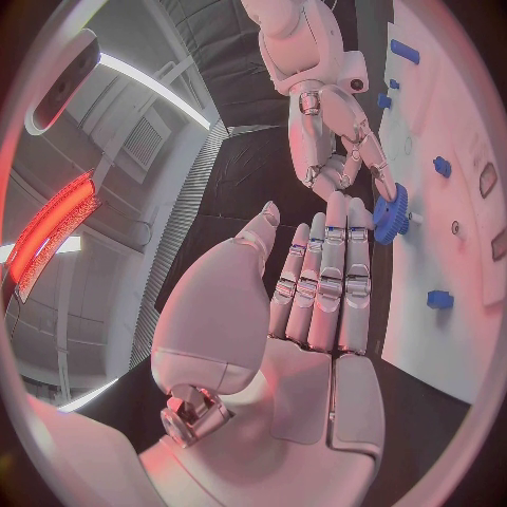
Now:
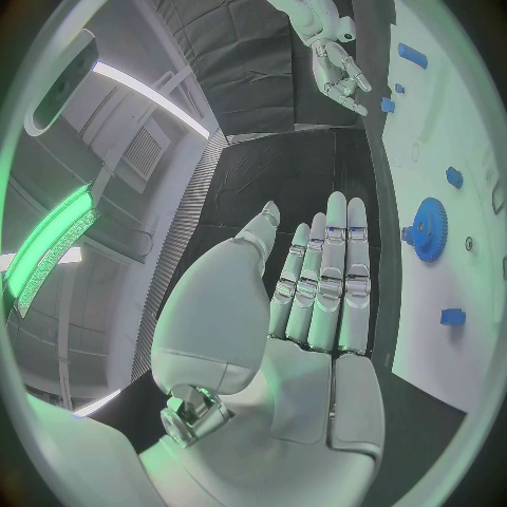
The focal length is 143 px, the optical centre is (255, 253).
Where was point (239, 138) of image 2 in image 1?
[239, 130]
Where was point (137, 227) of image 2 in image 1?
[137, 217]
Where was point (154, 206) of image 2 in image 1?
[154, 196]
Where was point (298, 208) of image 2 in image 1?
[296, 201]
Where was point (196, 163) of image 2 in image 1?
[197, 153]
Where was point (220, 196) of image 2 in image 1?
[219, 187]
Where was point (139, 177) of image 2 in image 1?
[139, 167]
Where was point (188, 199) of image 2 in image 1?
[188, 189]
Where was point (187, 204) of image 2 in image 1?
[187, 194]
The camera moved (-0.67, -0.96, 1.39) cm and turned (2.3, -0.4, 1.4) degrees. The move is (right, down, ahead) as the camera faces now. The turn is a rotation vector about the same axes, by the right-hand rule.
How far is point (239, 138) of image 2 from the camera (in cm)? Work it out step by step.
Same point in image 1: (239, 130)
Lens distortion: too large to triangulate
Estimated depth ~ 142.4 cm
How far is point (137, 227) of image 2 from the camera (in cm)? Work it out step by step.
Same point in image 1: (137, 217)
Lens distortion: too large to triangulate
Estimated depth ~ 172.1 cm
